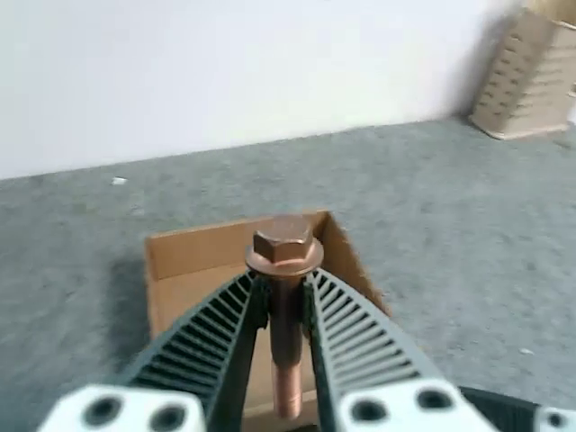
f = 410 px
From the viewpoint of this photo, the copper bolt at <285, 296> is 122 millimetres away.
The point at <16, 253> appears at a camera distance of 357 millimetres.
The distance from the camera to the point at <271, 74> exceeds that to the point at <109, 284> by 103 millimetres.
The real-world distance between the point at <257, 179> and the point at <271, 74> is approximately 118 millimetres.
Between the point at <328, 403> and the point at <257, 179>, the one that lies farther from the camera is the point at <257, 179>.
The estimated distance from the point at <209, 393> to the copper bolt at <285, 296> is 43 millimetres.
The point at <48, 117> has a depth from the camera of 386 millimetres.
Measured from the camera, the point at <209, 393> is 83 millimetres away.
